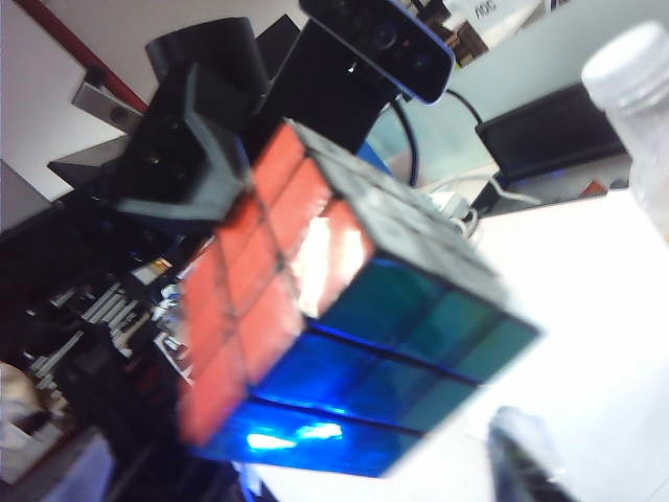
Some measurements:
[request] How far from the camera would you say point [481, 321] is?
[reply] ~9.5 centimeters
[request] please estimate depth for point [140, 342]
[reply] ~305.2 centimeters
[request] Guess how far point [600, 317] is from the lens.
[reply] ~39.8 centimeters
